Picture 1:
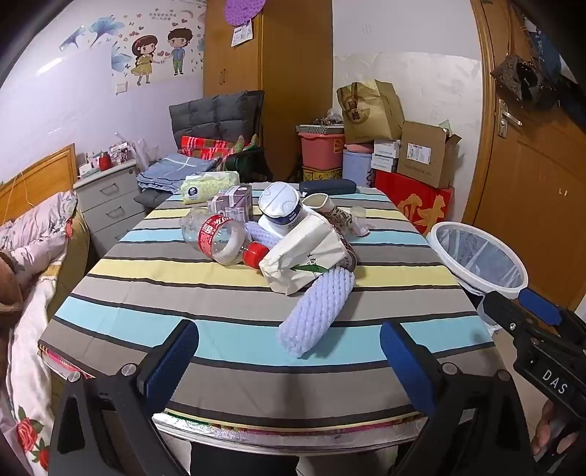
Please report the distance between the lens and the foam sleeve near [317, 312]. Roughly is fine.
19 cm
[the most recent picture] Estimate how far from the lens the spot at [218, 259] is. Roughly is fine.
27 cm
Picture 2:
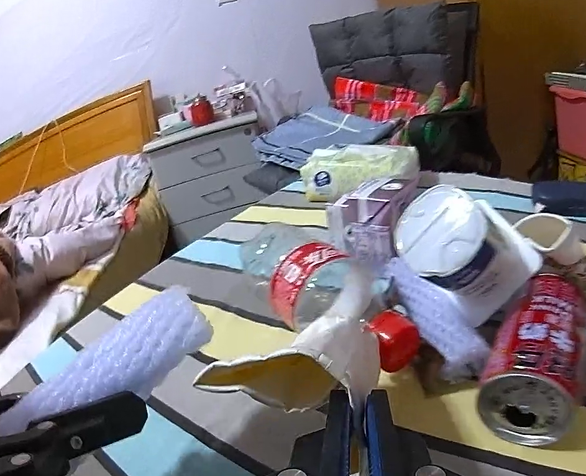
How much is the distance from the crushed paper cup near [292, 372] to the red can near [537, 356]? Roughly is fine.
10 cm
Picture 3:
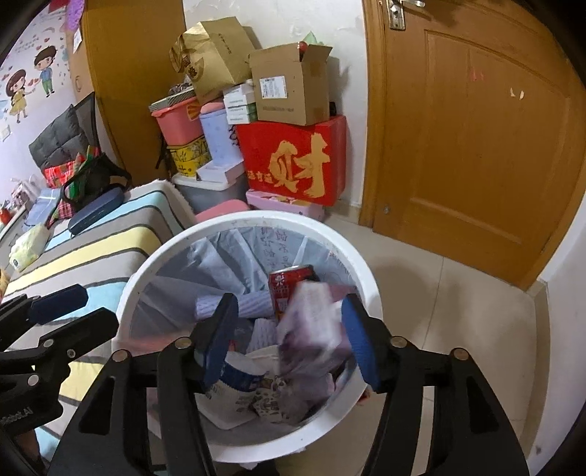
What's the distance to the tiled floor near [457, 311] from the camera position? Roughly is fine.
60 cm
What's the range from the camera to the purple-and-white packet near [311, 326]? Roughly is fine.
15 cm
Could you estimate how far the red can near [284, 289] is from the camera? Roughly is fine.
22 cm
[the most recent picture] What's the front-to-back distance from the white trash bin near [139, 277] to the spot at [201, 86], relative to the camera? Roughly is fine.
47 cm
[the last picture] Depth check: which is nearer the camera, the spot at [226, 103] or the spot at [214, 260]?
The spot at [214, 260]
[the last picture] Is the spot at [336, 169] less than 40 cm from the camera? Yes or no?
No
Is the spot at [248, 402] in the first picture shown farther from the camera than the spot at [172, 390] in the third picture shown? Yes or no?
Yes
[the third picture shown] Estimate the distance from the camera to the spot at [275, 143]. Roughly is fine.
74 cm
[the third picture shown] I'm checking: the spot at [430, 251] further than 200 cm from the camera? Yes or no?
No
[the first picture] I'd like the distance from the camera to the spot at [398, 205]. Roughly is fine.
99 cm
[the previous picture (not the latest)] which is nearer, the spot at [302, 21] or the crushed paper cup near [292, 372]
The crushed paper cup near [292, 372]
